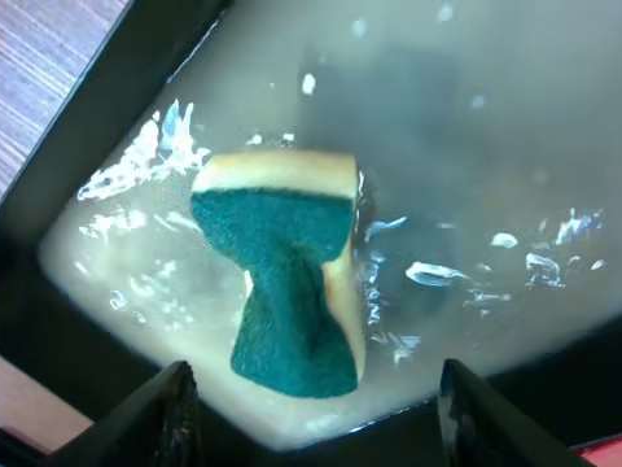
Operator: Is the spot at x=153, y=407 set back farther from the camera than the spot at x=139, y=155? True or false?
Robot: false
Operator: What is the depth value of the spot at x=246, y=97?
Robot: 14.3 cm
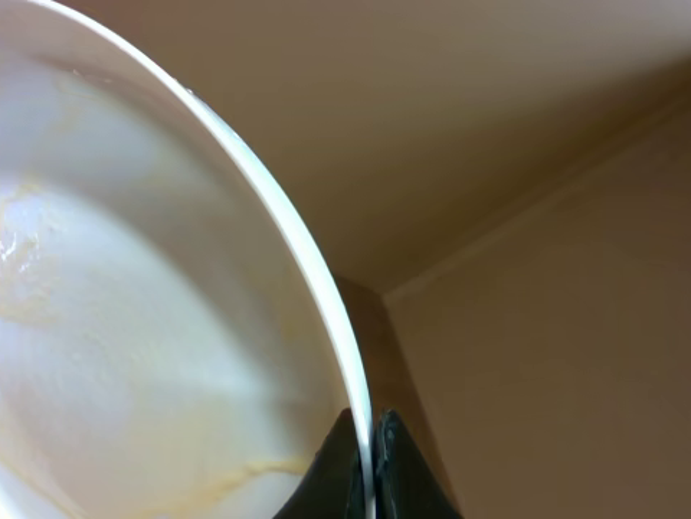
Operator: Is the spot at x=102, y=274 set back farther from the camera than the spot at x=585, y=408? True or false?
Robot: false
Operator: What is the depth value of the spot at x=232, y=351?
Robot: 12.1 cm
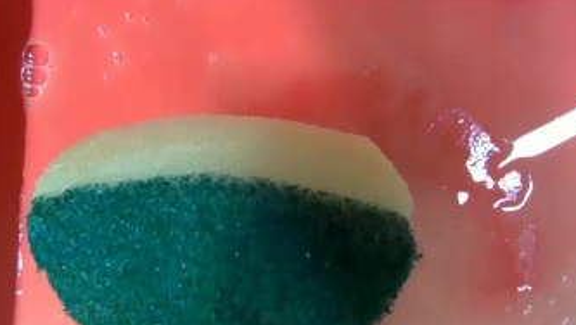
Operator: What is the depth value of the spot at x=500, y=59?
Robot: 18.9 cm
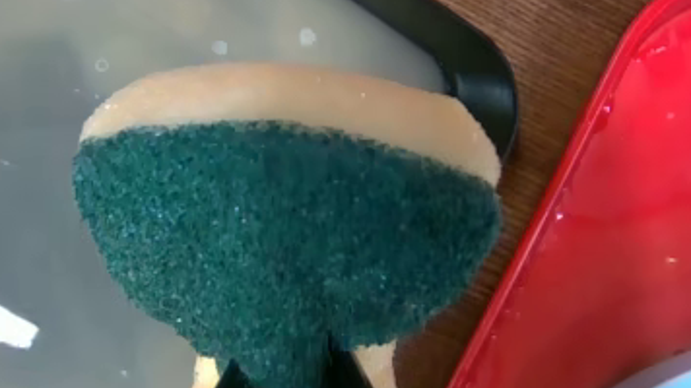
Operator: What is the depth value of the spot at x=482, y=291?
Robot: 22.4 cm
